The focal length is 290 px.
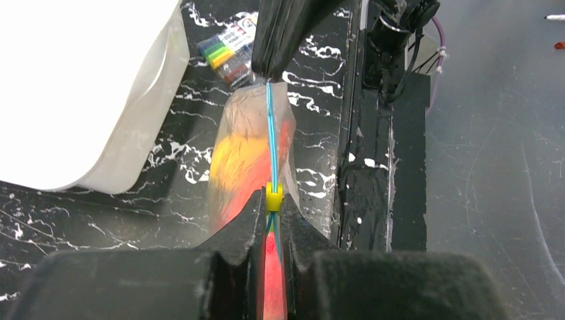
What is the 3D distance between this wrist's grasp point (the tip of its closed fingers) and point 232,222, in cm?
5.0

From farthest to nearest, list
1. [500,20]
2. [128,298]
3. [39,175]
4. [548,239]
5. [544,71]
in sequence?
[500,20]
[544,71]
[548,239]
[39,175]
[128,298]

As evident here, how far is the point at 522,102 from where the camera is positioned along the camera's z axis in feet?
1.579

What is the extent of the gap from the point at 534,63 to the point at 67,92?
0.717 meters

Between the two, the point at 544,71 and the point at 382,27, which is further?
the point at 544,71

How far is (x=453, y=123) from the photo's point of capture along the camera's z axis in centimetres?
46.1

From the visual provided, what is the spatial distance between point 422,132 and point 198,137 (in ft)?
1.139

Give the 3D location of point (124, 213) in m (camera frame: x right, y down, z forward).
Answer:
(-0.209, 0.069, 0.391)

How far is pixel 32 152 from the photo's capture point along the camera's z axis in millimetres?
264

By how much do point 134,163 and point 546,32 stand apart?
29.63 inches

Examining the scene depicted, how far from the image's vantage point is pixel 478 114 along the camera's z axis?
470 millimetres

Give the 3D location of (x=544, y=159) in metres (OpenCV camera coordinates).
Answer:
(0.421, -0.005, 0.447)

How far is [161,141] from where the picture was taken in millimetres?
430

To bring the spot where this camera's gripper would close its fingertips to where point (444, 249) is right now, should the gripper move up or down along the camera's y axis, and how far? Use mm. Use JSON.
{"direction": "down", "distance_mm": 100}

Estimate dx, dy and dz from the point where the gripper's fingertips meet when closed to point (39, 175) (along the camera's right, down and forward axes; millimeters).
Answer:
(-213, -8, 108)

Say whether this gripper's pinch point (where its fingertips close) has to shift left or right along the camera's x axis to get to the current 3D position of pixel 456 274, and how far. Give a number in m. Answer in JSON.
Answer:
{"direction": "right", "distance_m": 0.022}

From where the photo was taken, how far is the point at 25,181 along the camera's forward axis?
0.255m

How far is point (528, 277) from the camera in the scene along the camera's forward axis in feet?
1.265

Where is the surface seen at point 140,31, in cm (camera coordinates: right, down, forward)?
(-15.3, -14.7, 31.8)

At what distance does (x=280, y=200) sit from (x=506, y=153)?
0.478 meters

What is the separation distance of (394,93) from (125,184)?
42.2cm

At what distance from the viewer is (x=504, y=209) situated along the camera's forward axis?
417 millimetres

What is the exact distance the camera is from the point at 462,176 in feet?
1.414

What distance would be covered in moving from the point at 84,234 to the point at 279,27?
1.295ft

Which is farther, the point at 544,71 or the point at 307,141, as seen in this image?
the point at 544,71

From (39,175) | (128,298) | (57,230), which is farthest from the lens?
(57,230)

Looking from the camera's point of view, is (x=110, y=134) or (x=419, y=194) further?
(x=419, y=194)
